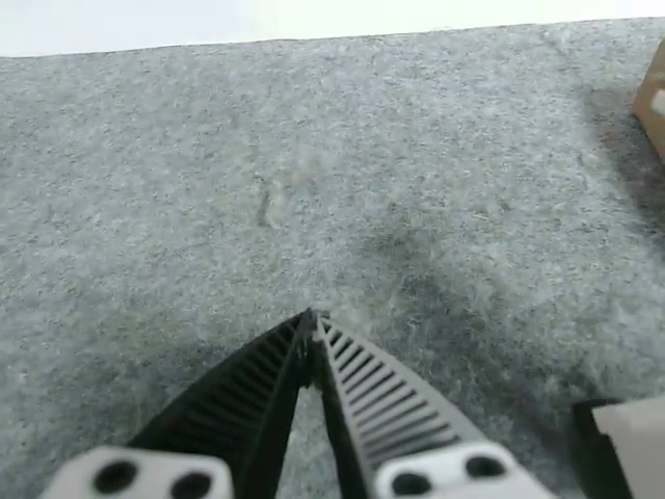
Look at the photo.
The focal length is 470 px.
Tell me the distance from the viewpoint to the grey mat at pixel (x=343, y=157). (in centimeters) 30.0cm
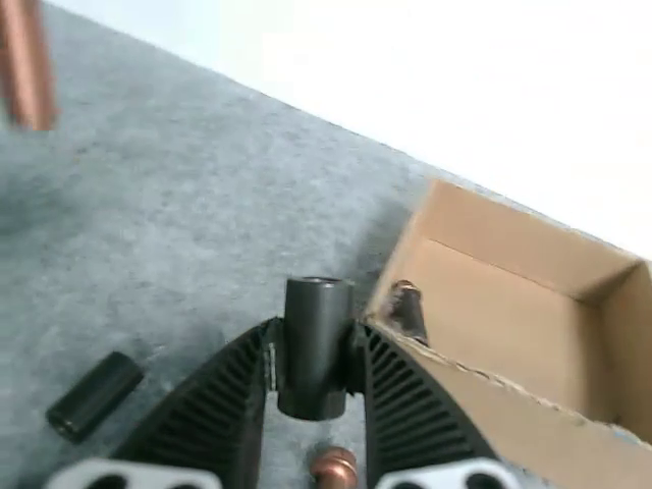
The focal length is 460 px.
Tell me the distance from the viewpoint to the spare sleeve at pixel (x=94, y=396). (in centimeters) 18.7cm
